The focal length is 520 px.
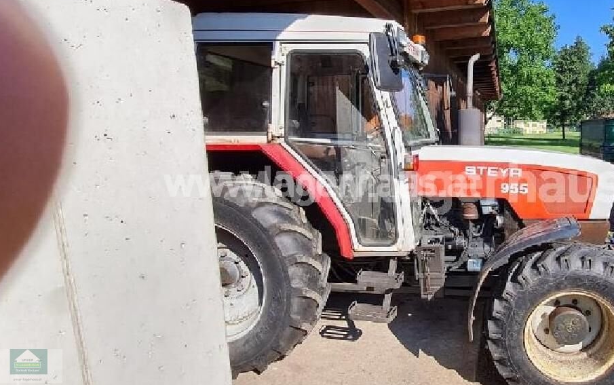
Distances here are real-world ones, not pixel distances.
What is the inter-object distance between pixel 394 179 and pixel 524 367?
1.42 metres

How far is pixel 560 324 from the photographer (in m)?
3.22

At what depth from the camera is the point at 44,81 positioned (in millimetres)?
1822

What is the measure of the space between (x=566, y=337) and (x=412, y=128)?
1.72 m

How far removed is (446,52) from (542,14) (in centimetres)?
2688

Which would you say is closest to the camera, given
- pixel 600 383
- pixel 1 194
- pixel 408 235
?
pixel 1 194

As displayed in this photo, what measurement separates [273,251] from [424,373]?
4.30 feet

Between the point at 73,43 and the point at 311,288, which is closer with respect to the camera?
the point at 73,43

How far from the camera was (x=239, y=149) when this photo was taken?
12.4ft

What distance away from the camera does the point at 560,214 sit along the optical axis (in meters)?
3.73

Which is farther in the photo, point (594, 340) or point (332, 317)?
point (332, 317)

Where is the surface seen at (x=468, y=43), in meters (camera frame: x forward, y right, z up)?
(9.66, 3.04, 2.81)

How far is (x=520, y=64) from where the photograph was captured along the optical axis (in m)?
30.3

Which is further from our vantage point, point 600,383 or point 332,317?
point 332,317

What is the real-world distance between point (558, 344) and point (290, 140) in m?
2.22

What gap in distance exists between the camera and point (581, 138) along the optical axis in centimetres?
1991

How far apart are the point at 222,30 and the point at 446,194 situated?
6.66 ft

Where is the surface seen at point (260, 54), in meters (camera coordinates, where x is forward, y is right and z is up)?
(3.68, -0.33, 0.98)

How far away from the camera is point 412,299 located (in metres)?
4.70

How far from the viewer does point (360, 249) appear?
372cm

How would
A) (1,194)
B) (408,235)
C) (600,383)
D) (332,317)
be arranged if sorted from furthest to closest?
1. (332,317)
2. (408,235)
3. (600,383)
4. (1,194)

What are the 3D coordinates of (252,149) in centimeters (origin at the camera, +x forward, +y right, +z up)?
(376, -40, 31)

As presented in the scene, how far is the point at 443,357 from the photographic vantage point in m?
3.72
